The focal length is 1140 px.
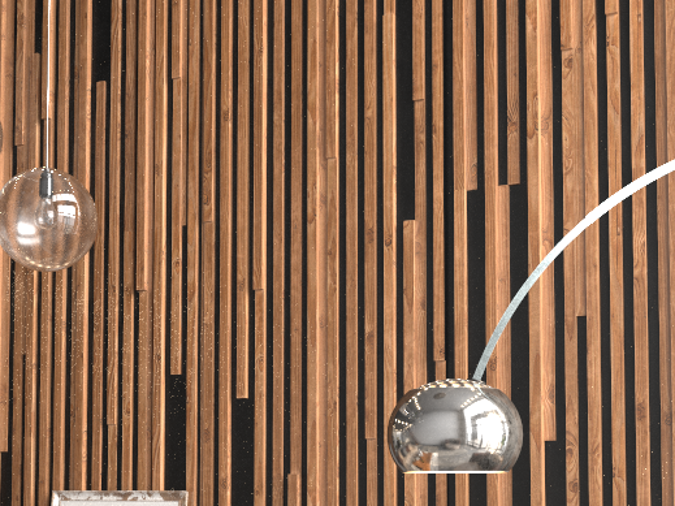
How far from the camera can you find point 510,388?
14.1 feet

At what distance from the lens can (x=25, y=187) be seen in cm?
259

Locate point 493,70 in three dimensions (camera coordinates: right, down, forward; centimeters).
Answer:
(60, -68, 454)

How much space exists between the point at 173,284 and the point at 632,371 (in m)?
2.02

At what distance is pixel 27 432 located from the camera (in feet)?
17.1

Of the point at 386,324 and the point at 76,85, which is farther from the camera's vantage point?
the point at 76,85

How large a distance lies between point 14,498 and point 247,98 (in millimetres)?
2122

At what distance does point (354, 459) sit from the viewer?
14.7ft

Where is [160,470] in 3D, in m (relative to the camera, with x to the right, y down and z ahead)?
(-0.77, 0.94, 4.86)

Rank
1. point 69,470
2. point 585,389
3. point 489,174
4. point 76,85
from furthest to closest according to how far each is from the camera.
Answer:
1. point 76,85
2. point 69,470
3. point 489,174
4. point 585,389

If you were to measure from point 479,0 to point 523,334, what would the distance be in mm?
1331

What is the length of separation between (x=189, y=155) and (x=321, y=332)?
3.42 feet

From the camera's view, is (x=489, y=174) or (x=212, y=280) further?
(x=212, y=280)

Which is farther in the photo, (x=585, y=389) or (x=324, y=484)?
(x=324, y=484)

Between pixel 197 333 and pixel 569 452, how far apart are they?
1.71m

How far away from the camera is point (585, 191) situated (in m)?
4.29

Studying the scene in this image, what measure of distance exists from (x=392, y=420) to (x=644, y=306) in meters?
1.77

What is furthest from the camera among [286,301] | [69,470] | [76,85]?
[76,85]

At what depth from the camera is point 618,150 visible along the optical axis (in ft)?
14.0

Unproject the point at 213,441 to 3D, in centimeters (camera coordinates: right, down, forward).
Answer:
(-53, 80, 480)

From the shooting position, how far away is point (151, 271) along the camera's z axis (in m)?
5.08

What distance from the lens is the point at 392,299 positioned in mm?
4538

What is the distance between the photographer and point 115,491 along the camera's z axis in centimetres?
492
